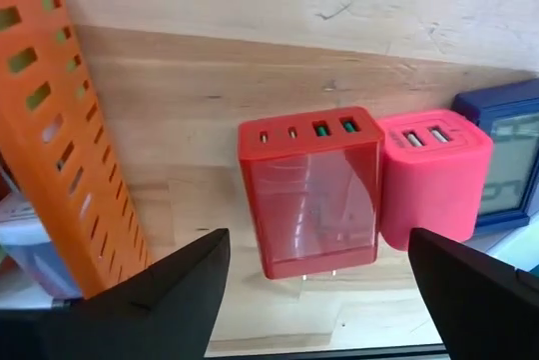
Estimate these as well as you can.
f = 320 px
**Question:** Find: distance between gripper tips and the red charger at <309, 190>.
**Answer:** Something like 0.02 metres.

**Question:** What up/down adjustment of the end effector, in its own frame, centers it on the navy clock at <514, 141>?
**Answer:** Move the gripper 0.03 metres up.

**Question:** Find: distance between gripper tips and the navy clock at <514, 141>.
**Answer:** Something like 0.08 metres.

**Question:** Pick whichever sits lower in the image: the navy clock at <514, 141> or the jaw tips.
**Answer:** The jaw tips are lower in the image.

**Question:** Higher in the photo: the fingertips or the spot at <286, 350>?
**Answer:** In the photo, the fingertips appear higher than the spot at <286, 350>.

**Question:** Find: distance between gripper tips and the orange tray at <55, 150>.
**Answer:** Something like 0.08 metres.

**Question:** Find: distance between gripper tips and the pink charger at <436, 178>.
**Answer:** Something like 0.04 metres.

